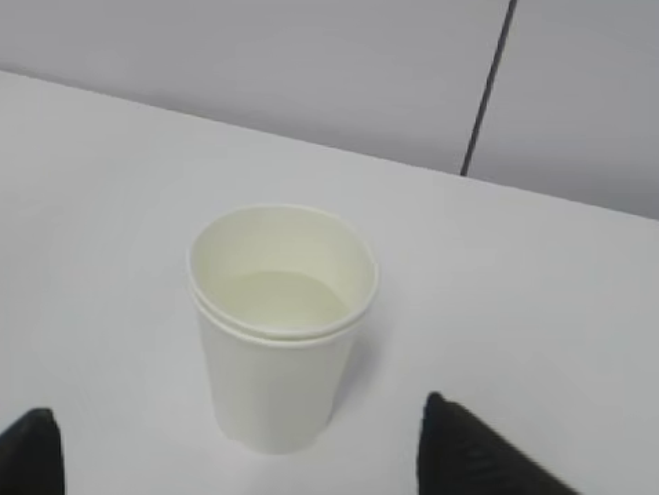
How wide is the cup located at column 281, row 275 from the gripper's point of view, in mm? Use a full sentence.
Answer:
A grasp on the cup located at column 281, row 275 requires a jaw opening of about 64 mm.
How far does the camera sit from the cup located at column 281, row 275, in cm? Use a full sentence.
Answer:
Looking through the camera, the cup located at column 281, row 275 is about 29.6 cm away.
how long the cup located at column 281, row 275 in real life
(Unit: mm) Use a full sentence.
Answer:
The object referred to as the cup located at column 281, row 275 is roughly 104 mm long.
